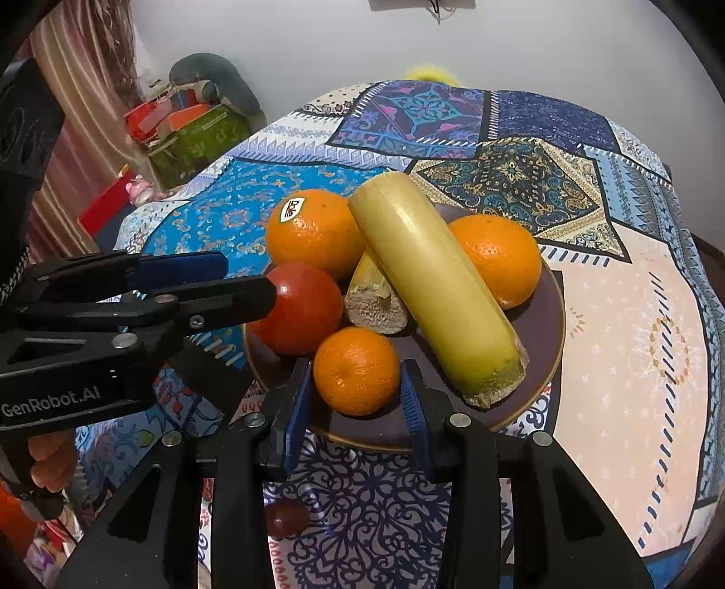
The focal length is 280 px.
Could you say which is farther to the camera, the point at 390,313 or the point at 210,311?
the point at 390,313

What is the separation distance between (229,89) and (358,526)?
5.251 feet

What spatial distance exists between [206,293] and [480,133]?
0.378 m

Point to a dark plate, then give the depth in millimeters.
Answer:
(555, 317), 124 millimeters

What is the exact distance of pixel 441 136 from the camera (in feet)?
1.039

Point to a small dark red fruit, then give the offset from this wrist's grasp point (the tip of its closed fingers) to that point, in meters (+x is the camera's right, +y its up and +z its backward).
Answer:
(286,519), offset (-0.033, -0.065, 0.031)

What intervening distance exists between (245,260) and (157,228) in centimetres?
14.9

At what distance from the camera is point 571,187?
0.213m

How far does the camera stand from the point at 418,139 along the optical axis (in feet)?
1.056

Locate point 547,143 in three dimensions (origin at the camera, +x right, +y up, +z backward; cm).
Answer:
(23.4, 19.0, -23.9)

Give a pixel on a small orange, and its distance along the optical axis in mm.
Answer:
(355, 372), 105 mm

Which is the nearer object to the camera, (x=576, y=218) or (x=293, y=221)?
(x=293, y=221)

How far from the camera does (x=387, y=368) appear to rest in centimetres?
10.8

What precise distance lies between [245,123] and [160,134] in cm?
48.6

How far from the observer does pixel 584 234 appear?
17.7 centimetres

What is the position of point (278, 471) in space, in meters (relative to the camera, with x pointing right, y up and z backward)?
(-0.020, -0.045, -0.063)

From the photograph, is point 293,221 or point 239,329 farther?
point 239,329

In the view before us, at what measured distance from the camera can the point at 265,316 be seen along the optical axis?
4.39 inches

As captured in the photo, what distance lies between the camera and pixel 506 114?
306 mm

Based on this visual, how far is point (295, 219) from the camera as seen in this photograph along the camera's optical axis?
0.499 feet
